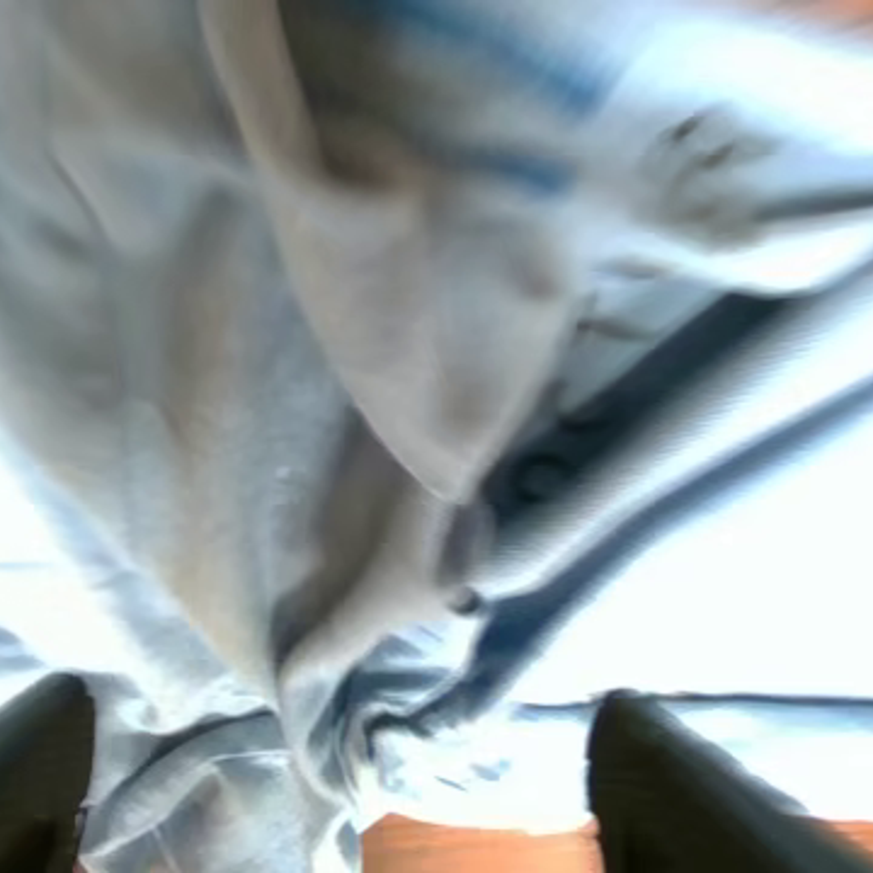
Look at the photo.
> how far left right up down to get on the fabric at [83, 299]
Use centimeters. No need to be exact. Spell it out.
left five centimetres / up three centimetres
